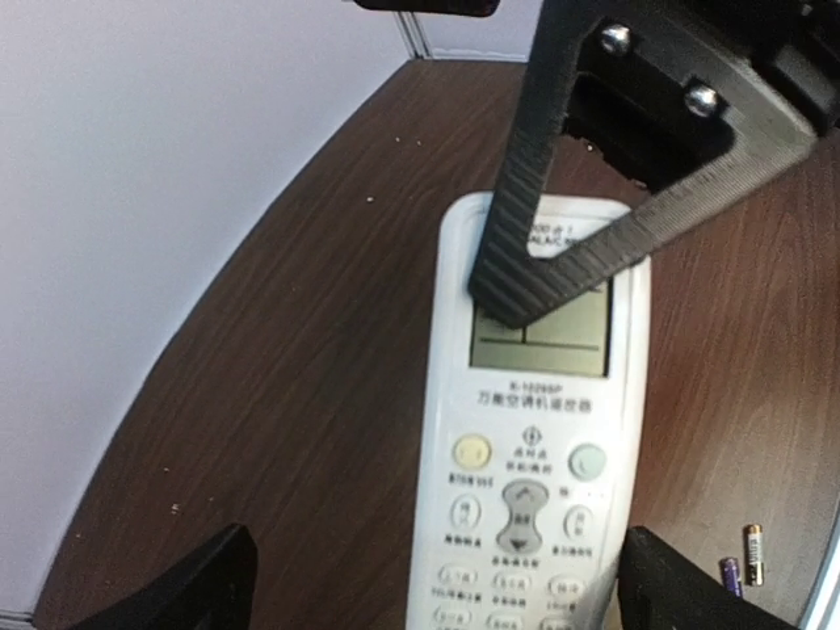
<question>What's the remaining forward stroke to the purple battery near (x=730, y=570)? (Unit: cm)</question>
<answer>~7.2 centimetres</answer>
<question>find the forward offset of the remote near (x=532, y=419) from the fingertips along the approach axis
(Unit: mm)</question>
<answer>~11 millimetres</answer>
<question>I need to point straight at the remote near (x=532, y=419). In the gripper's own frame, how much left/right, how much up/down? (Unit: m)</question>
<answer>Right: 0.020 metres, up: 0.032 metres</answer>
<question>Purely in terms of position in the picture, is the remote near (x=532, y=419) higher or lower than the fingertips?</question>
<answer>Higher</answer>
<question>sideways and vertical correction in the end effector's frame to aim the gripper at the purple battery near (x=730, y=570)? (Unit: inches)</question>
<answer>Right: 7.9 inches, down: 6.0 inches</answer>
